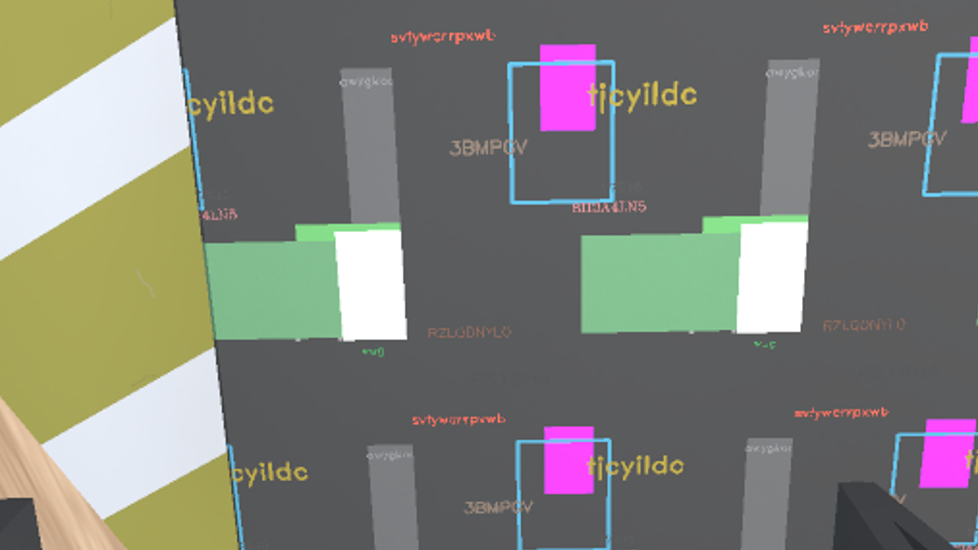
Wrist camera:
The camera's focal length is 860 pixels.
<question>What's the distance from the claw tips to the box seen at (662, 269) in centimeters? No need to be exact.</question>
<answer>5</answer>
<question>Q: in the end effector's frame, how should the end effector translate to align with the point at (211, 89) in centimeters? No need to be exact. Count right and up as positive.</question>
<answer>[-4, 5]</answer>
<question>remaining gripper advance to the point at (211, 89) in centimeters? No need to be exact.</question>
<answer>3</answer>
